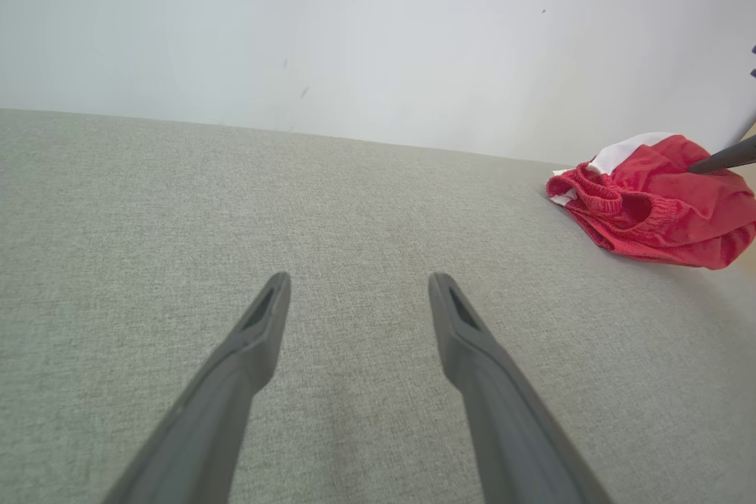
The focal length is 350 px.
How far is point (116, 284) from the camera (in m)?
0.165
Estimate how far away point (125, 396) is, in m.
0.131
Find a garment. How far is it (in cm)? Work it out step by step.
Location: (656, 207)
Edge pixels: (596, 156), (734, 259)
Span in pixels = √((734 - 596)² + (259 - 156)²) = 172 px
True span ≈ 15.5 cm
Depth = focal length · true span / span in pixels = 350 · 15.5 / 172 = 31.5 cm
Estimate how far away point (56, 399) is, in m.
0.124
